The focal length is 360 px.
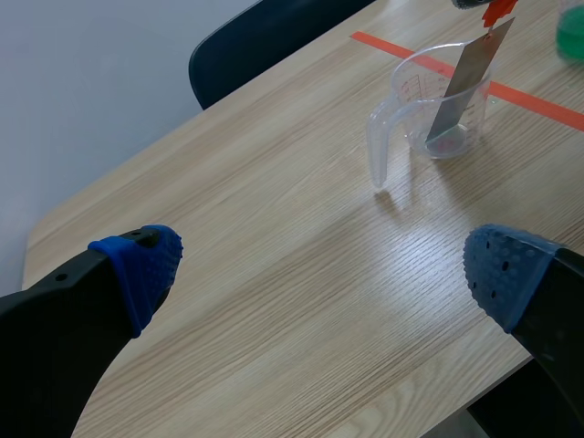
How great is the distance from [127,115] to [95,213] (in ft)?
1.213

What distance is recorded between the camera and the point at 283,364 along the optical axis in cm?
30.6

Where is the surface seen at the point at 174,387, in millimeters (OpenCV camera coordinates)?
(-111, 149, 329)

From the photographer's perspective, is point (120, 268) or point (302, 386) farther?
point (302, 386)

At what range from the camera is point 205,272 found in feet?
1.322

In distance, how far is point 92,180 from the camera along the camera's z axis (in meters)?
0.720

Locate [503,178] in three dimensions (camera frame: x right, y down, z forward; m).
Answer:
(0.199, -0.046, 0.339)

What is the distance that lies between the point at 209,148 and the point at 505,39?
1.435 ft

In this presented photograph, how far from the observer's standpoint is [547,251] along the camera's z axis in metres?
0.075

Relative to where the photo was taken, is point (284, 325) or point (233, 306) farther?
point (233, 306)

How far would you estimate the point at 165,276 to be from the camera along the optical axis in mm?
103

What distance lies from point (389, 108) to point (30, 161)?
0.617m

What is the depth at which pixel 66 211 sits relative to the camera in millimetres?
600

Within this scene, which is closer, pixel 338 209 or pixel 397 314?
pixel 397 314

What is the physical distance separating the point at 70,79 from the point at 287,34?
443 millimetres

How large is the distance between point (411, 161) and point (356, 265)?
141 millimetres

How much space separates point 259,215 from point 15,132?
49.0 centimetres

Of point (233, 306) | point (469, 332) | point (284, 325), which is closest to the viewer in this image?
point (469, 332)

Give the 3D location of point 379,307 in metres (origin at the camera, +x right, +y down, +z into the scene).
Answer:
(0.072, 0.069, 0.307)

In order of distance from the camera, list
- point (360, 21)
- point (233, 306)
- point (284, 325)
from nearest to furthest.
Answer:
point (284, 325)
point (233, 306)
point (360, 21)

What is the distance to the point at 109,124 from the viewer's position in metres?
0.782

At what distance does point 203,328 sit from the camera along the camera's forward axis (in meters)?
0.358

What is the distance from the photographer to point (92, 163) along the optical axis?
729mm
